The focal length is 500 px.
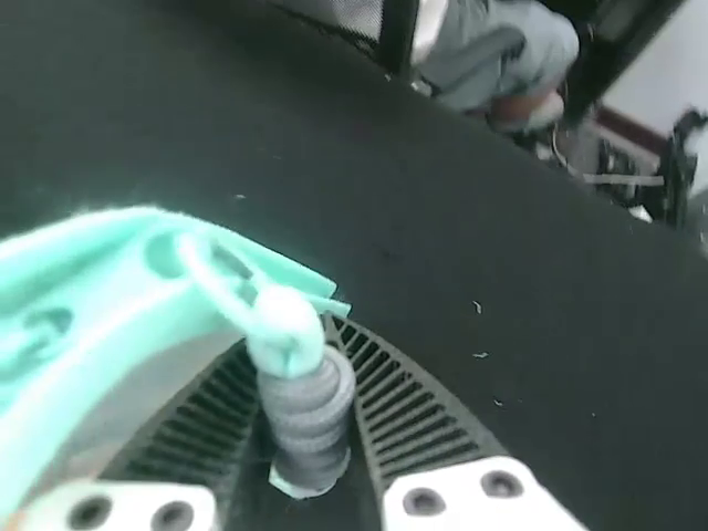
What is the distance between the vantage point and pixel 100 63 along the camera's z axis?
1.221 feet

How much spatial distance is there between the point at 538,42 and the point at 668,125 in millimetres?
965

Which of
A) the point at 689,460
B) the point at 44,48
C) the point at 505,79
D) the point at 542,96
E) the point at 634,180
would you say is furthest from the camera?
the point at 634,180

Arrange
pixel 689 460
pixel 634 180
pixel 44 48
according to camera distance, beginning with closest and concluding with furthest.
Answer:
pixel 689 460, pixel 44 48, pixel 634 180

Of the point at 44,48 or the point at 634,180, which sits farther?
the point at 634,180

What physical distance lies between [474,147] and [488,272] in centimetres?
11.5

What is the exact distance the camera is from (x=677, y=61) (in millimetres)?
1454

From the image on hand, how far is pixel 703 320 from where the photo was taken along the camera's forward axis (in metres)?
0.37

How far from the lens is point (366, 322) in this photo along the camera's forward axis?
314mm

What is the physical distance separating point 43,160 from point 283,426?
30.4cm

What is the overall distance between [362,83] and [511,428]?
0.943 ft

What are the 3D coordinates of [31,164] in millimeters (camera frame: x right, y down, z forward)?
(-201, -60, 320)

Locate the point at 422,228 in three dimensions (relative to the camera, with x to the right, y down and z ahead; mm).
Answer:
(53, -22, 359)

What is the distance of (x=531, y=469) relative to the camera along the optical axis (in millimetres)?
290

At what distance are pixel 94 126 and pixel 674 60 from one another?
165.3 centimetres

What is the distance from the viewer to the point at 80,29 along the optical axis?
38.5 cm

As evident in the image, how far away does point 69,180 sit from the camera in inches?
12.60

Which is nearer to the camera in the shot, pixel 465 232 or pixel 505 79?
pixel 465 232

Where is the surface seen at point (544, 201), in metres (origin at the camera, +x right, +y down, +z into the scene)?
(0.154, -0.045, 0.394)

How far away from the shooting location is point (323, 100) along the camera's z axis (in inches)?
15.79

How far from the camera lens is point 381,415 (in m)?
0.10

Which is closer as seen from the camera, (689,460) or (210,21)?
(689,460)

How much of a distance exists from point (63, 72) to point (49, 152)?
2.89 inches
